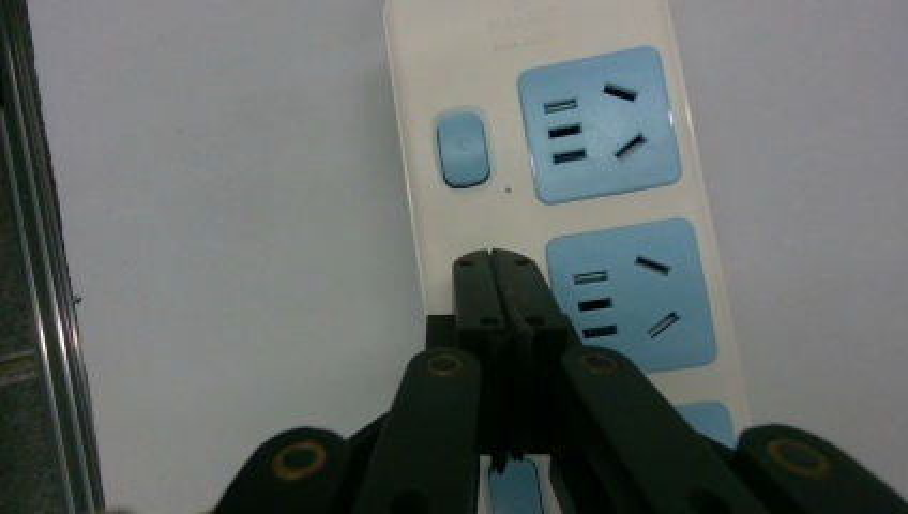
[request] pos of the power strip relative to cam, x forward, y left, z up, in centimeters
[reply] [11.2, -2.3, 2.7]
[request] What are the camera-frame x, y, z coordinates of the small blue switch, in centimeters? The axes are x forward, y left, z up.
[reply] [11.4, -0.2, 3.0]
